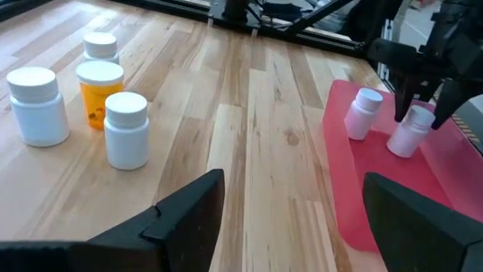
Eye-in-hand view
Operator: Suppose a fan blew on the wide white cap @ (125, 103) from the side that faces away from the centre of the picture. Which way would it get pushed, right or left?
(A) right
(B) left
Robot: (A)
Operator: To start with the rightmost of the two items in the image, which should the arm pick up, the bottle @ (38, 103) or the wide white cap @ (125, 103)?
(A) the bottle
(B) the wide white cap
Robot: (B)
